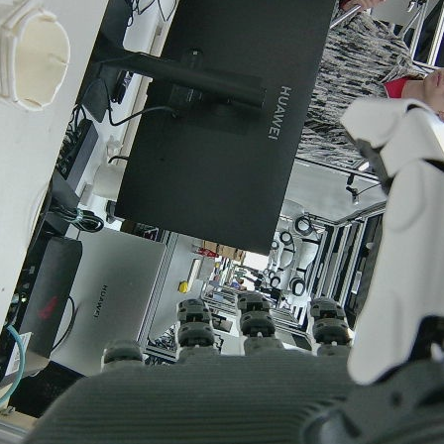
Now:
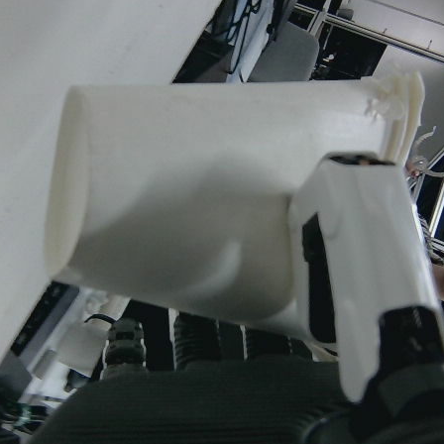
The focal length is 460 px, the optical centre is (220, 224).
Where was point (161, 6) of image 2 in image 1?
out of view
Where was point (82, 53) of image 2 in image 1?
out of view
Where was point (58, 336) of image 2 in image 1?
[85, 176]
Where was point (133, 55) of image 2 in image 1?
out of view
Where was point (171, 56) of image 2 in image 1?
out of view
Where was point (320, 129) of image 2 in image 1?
out of view
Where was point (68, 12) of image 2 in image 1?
out of view
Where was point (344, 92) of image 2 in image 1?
out of view
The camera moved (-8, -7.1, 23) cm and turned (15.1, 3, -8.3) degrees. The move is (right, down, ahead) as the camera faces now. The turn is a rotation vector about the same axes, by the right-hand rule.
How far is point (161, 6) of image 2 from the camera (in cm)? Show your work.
Same point in image 1: out of view, so can't triangulate
Depth by eye ~ 43.4 cm
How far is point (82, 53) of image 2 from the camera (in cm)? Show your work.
Same point in image 1: out of view, so can't triangulate
Depth by eye ~ 34.2 cm
